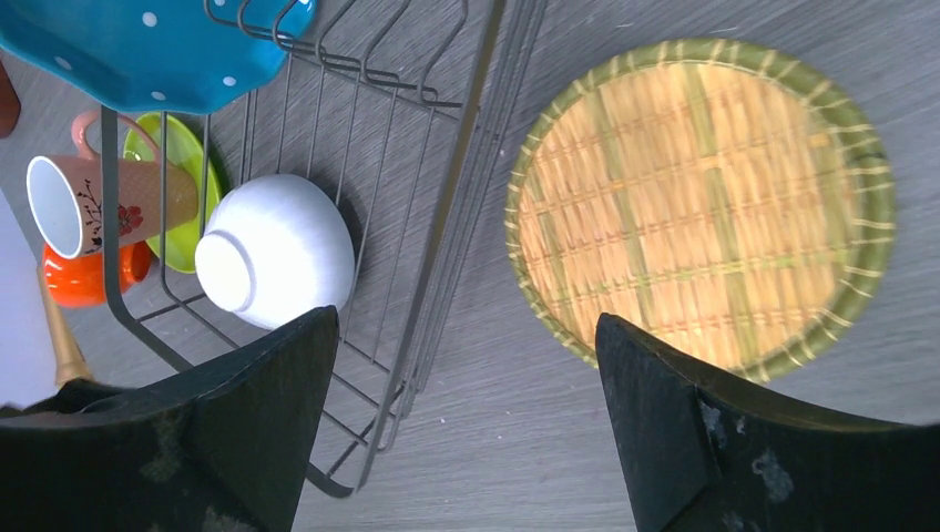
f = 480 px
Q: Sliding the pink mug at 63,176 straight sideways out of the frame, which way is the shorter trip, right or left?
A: left
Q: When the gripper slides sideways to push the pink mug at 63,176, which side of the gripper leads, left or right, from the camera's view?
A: left
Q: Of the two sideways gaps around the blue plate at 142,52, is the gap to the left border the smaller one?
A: yes
